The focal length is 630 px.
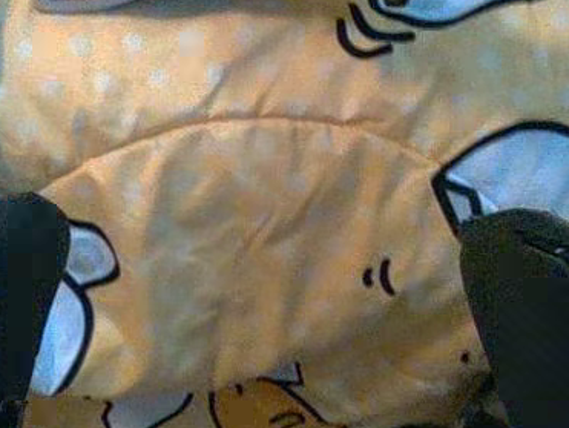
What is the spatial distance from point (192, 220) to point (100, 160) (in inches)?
2.36

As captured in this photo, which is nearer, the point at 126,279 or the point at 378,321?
the point at 126,279

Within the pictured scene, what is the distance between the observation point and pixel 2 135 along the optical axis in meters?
0.315

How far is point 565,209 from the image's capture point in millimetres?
371

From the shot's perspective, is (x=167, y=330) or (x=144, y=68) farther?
(x=167, y=330)

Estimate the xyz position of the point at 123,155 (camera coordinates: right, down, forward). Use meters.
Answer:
(-0.086, -0.031, 0.325)

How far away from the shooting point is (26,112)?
1.038 feet

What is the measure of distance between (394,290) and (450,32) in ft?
0.493

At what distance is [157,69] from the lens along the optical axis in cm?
32.5

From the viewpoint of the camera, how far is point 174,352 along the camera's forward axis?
38.8cm

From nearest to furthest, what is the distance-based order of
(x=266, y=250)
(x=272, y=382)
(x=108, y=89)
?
(x=108, y=89), (x=266, y=250), (x=272, y=382)

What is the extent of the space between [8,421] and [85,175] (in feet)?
0.876

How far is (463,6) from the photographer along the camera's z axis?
359 mm

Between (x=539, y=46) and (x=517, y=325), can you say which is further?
(x=539, y=46)

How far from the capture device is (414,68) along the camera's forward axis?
34.6 centimetres

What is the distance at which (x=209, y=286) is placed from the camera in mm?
373

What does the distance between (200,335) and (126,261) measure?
0.243 feet

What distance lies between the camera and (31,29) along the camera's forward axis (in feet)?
1.057

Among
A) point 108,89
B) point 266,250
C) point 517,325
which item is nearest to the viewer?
point 517,325

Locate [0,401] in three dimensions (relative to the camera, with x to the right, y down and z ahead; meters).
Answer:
(-0.034, 0.023, 0.073)

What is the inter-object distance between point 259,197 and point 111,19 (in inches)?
5.02

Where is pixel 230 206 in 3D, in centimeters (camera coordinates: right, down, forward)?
(-3.0, -0.4, 34.5)

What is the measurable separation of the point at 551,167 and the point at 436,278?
8.8 centimetres
